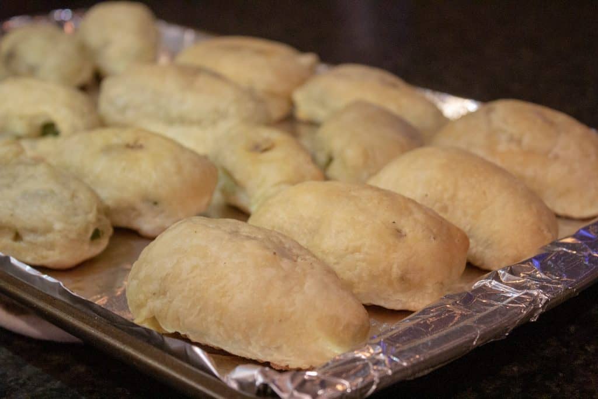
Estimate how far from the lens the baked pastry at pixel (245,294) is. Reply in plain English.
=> By my estimate, the baked pastry at pixel (245,294) is 474 millimeters from the camera.
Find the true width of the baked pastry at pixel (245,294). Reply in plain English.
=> The baked pastry at pixel (245,294) measures 52 millimeters across.
